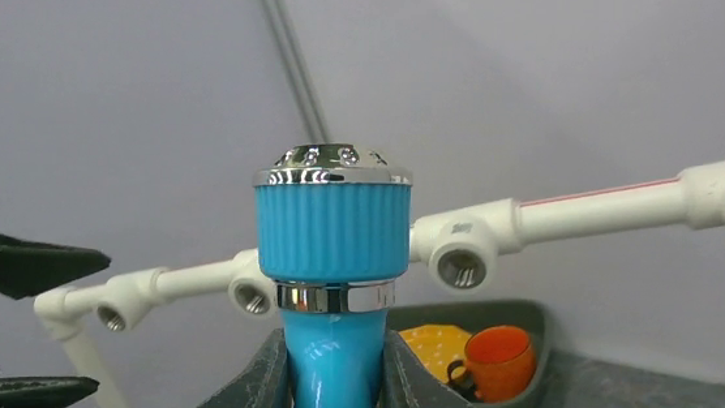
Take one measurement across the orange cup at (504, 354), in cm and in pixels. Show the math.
True size ~ 10.5 cm
Opposite edges: (476, 390), (523, 331)
Size in the image = sqrt((523 - 476)**2 + (390 - 331)**2) = 75 px
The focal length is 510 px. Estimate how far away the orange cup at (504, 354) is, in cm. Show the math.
Depth = focal length * true size / size in the image = 510 * 10.5 / 75 = 71.4 cm
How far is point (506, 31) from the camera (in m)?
0.626
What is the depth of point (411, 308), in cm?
92.0
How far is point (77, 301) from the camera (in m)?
0.479
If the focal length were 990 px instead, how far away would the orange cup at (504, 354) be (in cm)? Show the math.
Depth = focal length * true size / size in the image = 990 * 10.5 / 75 = 138.6 cm
